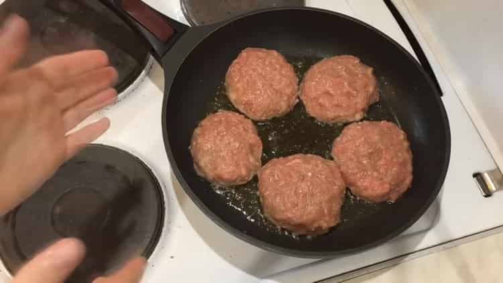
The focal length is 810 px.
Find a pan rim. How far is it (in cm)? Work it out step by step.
Position in the image: (294, 251)
Edges: (165, 150), (449, 152)
Apparent size = √((449 − 165)² + (152 − 150)²) = 284 px
Real size ≈ 26.8 cm
Distance = focal length × real size ÷ apparent size = 810 × 26.8 ÷ 284 = 76.4 cm
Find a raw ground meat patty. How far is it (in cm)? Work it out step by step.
Position in the image: (302, 193)
Edges: (258, 174), (340, 210)
Apparent size = √((340 − 258)² + (210 − 174)²) = 90 px
Real size ≈ 9.1 cm
Distance = focal length × real size ÷ apparent size = 810 × 9.1 ÷ 90 = 81.9 cm
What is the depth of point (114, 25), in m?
0.873
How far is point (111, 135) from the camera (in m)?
0.837
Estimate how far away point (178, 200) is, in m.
0.818
